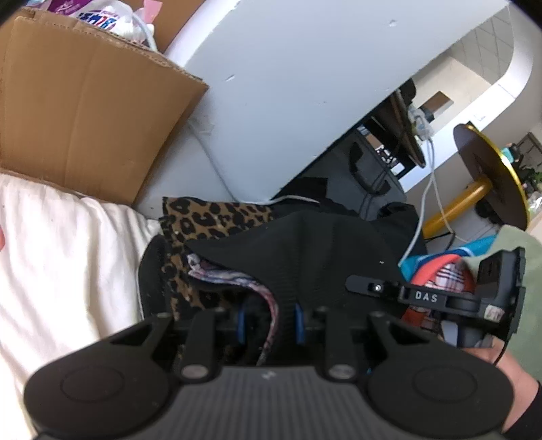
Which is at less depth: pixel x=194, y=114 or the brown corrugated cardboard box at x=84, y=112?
the brown corrugated cardboard box at x=84, y=112
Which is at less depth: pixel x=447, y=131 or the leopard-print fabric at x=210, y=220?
the leopard-print fabric at x=210, y=220
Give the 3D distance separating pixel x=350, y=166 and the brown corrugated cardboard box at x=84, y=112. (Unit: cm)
58.0 cm
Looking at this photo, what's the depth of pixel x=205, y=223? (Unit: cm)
27.9 cm
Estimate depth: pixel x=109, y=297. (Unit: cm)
21.8 cm
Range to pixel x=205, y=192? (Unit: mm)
353 mm
